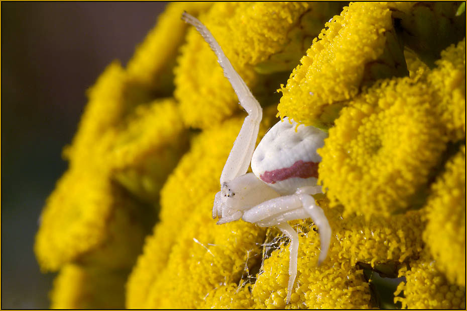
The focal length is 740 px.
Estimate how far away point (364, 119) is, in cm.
4.5
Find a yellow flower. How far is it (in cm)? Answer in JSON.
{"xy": [382, 149], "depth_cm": 4.3}
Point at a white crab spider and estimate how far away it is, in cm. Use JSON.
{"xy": [270, 169], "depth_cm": 5.1}
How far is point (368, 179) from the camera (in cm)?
4.3
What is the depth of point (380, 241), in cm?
4.7
